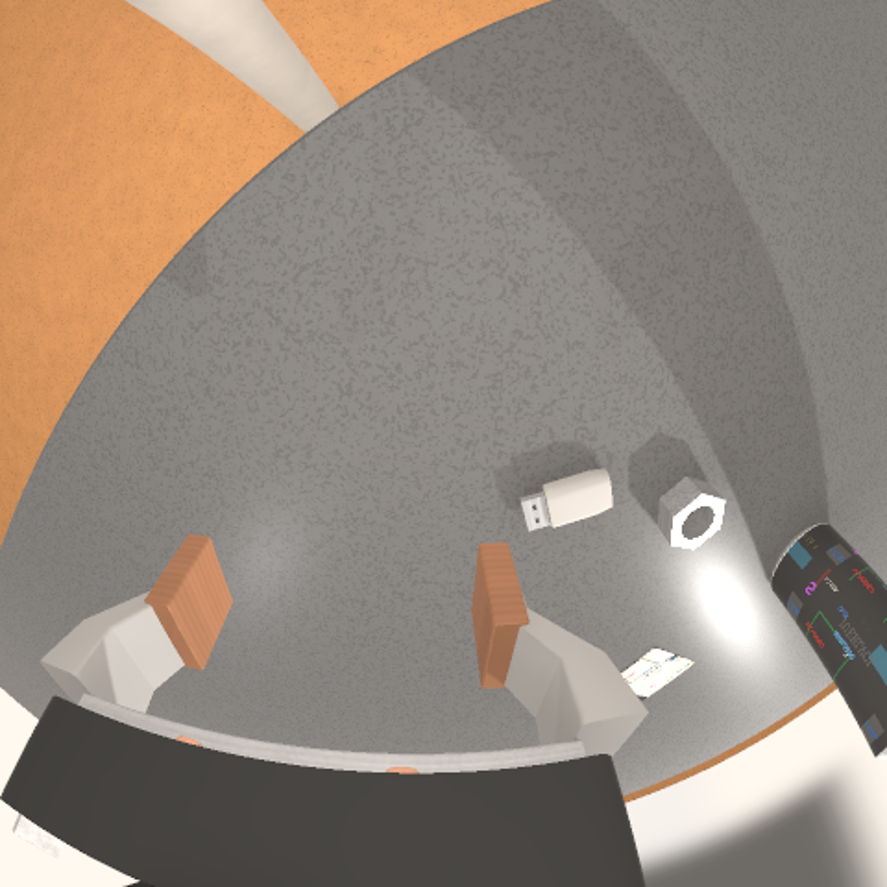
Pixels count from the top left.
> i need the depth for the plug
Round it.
About 14 cm.
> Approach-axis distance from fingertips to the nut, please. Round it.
About 4 cm.
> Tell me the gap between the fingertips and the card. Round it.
About 23 cm.
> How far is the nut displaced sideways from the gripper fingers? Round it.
Right 12 cm.
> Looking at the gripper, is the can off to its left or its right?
Right.
